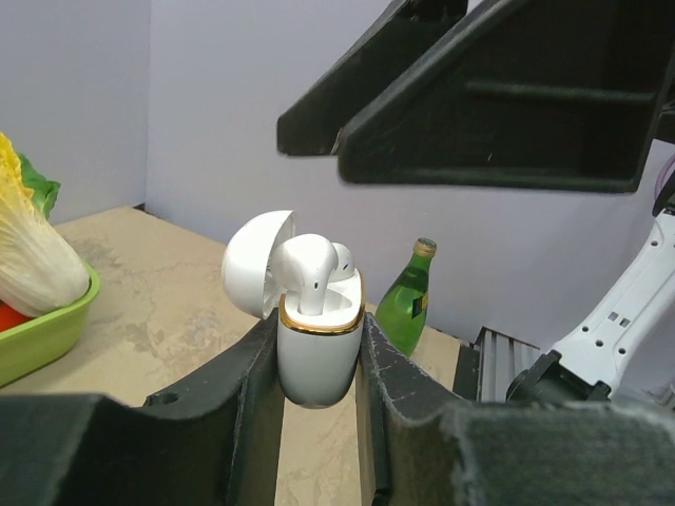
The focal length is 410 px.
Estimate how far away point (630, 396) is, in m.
0.626
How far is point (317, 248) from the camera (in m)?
0.106
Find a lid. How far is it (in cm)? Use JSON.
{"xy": [251, 289], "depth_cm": 9.9}
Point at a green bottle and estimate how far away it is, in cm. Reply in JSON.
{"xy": [402, 310], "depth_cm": 52.8}
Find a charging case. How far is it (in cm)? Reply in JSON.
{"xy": [317, 347], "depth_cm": 10.0}
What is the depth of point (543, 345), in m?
0.685
